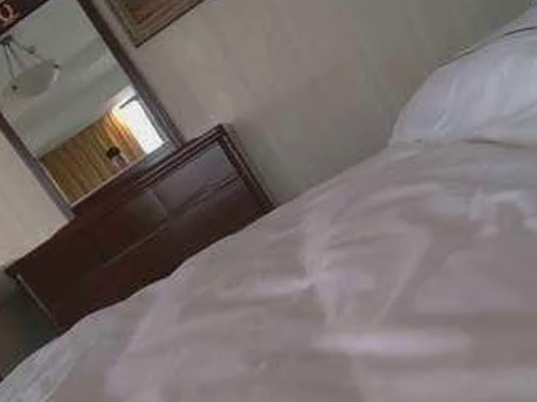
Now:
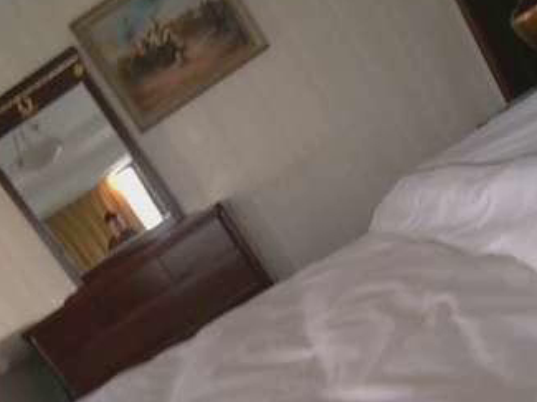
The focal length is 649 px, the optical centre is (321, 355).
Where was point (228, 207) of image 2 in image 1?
[231, 131]
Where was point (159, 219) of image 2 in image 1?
[158, 146]
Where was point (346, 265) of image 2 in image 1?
[359, 178]
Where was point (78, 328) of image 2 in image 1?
[67, 264]
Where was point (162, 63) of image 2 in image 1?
out of view
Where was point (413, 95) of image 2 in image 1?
[441, 4]
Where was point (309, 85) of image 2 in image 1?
out of view
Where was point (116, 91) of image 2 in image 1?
out of view
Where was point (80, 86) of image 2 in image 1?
out of view
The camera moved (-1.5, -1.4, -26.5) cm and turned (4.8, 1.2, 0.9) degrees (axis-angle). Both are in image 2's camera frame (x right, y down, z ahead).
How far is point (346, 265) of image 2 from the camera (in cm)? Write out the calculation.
Match in image 1: (359, 178)
Lens distortion: small
With the camera's turn undone = (359, 178) rotated by (-4.8, -1.2, -0.9) degrees = (342, 235)
Parallax in y = 235 - 265 = -30 px
Pixels from centre = 235 - 355 = -120 px
Depth = (focal length * move down - pixels from centre * move ahead) / parallax = (649 * (-1.4) - (-120) * (-26.5)) / (-30) = (-908.6 - 3180) / (-30) = -4088.6 / (-30) = 136.3 cm
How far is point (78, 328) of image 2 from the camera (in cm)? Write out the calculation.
Match in image 1: (67, 264)
Lens distortion: small
With the camera's turn undone = (67, 264) rotated by (-4.8, -1.2, -0.9) degrees = (52, 322)
Parallax in x = 52 - 78 = -26 px
Pixels from centre = 52 - 321 = -269 px
Depth = (focal length * move right - pixels from centre * move ahead) / parallax = (649 * (-1.5) - (-269) * (-26.5)) / (-26) = (-973.5 - 7128.5) / (-26) = -8102 / (-26) = 311.6 cm
